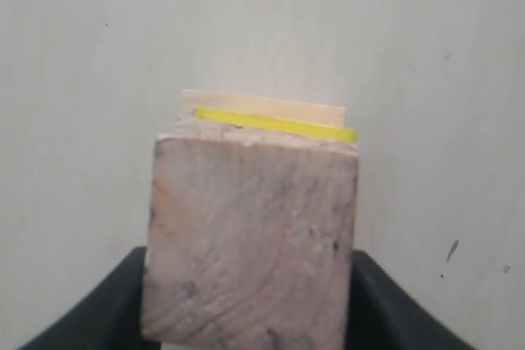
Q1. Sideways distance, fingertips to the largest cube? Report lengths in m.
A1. 0.001 metres left, more or less.

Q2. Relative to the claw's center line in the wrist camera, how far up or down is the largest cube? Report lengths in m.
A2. About 0.026 metres up.

